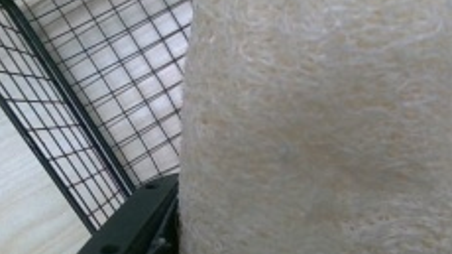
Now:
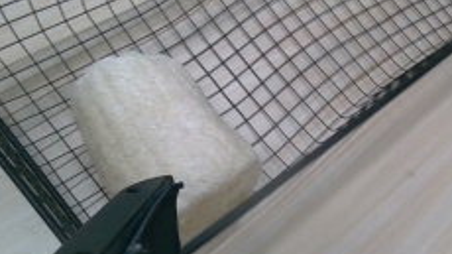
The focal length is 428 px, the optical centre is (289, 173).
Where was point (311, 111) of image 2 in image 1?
hidden
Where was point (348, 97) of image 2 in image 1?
hidden
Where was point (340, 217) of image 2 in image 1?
hidden
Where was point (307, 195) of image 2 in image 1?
hidden
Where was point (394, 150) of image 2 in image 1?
hidden
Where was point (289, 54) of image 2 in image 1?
hidden
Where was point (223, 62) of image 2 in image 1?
hidden
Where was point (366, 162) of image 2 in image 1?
hidden
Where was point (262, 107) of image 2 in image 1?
hidden
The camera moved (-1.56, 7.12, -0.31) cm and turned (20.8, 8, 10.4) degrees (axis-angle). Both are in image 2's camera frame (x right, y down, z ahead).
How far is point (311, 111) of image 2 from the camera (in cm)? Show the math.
Match in image 1: hidden, so can't triangulate
Depth ≈ 27.3 cm
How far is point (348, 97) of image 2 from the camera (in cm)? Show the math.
Match in image 1: hidden, so can't triangulate
Depth ≈ 28.5 cm
